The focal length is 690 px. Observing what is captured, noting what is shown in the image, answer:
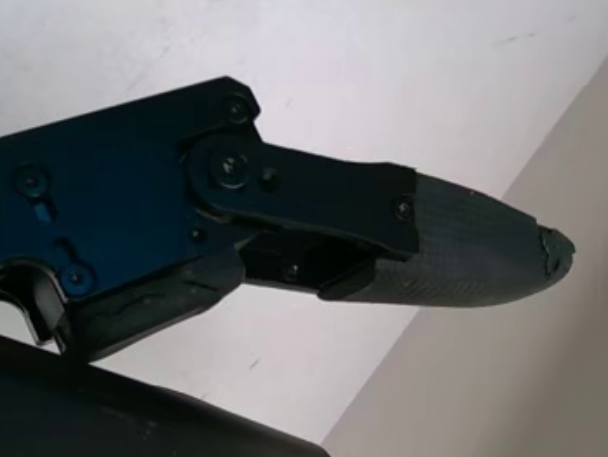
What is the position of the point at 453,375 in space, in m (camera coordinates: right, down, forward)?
(0.168, 0.166, 0.766)

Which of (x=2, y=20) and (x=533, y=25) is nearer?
(x=2, y=20)

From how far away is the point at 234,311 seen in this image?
0.45 m

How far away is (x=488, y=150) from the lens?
0.71 meters

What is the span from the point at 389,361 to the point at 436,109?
298mm

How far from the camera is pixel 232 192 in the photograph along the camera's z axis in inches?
3.46

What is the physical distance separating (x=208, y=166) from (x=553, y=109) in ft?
2.65

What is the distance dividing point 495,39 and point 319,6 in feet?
0.88

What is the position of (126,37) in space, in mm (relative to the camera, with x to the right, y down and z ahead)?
(-75, -80, 291)

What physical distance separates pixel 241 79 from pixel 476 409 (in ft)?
1.78

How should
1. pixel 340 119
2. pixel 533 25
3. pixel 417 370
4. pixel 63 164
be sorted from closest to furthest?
pixel 63 164, pixel 340 119, pixel 533 25, pixel 417 370

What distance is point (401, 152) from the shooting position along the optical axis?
548 mm

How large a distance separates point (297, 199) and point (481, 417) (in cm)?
73.7

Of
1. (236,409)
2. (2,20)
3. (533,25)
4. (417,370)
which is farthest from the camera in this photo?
(417,370)

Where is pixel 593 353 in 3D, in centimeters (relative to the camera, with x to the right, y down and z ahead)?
(34.1, 14.8, 81.0)

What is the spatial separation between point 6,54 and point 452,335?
2.031ft

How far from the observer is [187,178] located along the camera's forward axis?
8.7cm

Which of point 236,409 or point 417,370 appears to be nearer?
point 236,409

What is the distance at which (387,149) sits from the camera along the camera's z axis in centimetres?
52.8

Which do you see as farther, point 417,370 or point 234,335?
point 417,370

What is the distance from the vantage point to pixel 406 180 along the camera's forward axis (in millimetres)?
102

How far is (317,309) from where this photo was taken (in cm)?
55.1

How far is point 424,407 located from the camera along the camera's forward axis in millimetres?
748
